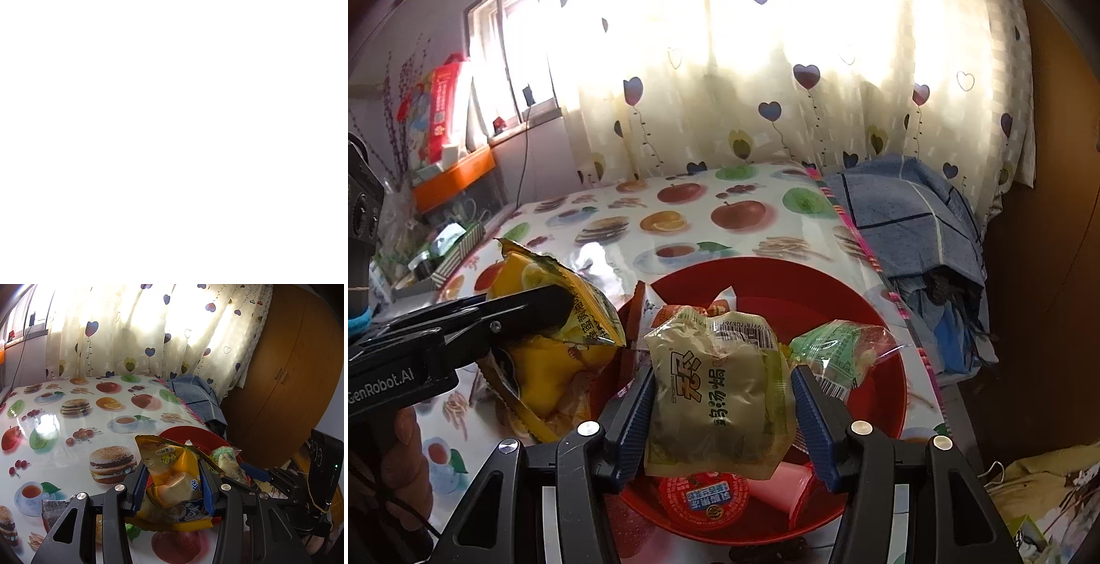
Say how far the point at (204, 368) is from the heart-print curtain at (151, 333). 439 mm.
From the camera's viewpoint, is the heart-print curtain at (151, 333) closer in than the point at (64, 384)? No.
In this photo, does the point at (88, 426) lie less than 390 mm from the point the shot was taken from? Yes.
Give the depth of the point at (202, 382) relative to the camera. 775 mm.
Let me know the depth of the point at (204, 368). 756 mm.
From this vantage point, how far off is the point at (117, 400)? 366 mm.
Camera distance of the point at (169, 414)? 389 mm.
